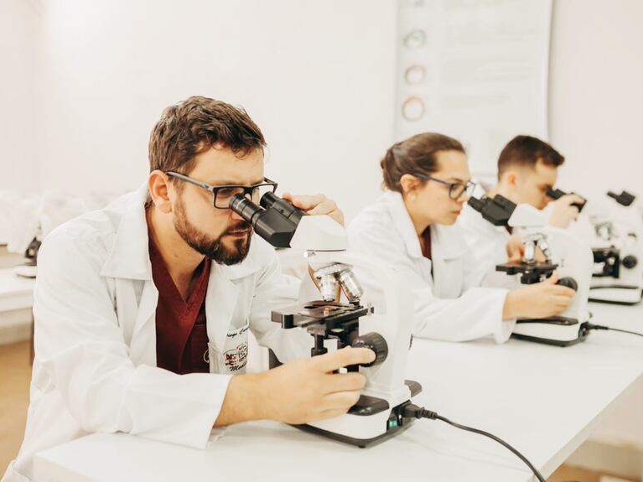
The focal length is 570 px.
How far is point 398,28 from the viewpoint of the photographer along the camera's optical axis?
322 centimetres

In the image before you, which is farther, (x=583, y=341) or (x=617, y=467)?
(x=617, y=467)

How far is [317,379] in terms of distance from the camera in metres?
0.88

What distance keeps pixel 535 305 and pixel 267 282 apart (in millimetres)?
747

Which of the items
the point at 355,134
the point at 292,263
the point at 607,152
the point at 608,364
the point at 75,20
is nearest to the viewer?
the point at 608,364

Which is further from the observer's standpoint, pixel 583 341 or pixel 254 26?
pixel 254 26

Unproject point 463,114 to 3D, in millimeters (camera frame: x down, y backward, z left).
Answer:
(-672, -3051, -752)

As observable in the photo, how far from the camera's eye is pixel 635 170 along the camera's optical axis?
8.75 ft

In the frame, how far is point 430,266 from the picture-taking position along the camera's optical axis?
2094 millimetres

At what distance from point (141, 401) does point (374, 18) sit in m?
2.93

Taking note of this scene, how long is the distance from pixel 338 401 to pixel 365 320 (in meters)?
0.14

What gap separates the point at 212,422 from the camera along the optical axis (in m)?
0.88

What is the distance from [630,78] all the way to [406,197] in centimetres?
139

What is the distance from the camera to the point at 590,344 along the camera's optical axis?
5.23ft

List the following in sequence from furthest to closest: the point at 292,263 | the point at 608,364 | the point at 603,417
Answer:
the point at 292,263 → the point at 608,364 → the point at 603,417

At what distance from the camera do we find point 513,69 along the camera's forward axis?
2878 mm

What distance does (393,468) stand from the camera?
2.70 feet

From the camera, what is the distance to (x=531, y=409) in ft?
3.53

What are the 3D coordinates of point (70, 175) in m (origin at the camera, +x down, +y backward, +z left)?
(-0.58, -5.10, 2.23)

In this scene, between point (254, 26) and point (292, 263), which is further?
point (254, 26)

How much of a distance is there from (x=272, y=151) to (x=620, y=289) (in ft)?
7.56

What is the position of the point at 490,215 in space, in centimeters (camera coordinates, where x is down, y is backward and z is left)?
(-8, -177, -52)

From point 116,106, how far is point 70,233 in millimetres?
3898
